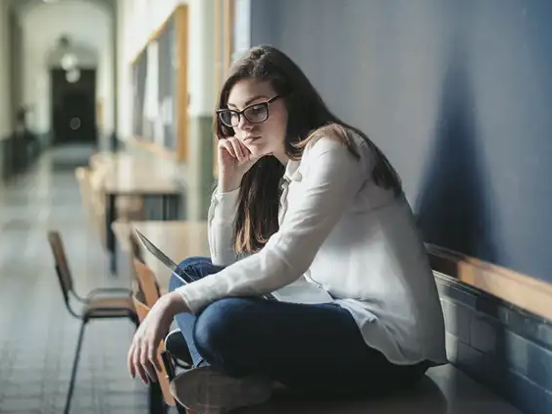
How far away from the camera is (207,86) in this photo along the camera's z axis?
706 centimetres

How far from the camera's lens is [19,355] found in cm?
506

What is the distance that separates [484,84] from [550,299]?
1.84 ft

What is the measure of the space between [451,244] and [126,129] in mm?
15825

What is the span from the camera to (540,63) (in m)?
1.91

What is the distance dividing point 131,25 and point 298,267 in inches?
549

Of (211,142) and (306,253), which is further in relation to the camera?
(211,142)

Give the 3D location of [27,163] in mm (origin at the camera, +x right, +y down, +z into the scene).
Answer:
(-6544, -1151, 25692)

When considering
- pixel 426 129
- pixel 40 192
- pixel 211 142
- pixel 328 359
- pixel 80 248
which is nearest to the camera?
pixel 328 359

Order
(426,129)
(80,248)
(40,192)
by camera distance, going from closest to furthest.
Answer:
(426,129) < (80,248) < (40,192)

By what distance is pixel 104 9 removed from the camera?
2243 centimetres

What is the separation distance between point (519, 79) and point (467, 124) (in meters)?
0.28

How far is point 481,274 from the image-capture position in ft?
7.05

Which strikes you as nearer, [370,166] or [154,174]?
[370,166]

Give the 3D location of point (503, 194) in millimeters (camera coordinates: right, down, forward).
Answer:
(485, -26, 2089)

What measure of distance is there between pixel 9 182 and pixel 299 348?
17.2 meters

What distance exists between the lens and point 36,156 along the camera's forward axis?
29.4 m

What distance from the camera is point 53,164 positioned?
83.9ft

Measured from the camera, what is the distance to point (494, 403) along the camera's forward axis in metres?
2.05

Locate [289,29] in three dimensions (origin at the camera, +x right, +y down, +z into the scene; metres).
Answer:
(0.06, -0.75, 4.14)

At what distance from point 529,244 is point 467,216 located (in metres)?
0.32

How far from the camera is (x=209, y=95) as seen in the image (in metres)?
7.08

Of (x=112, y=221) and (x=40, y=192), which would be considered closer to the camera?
(x=112, y=221)
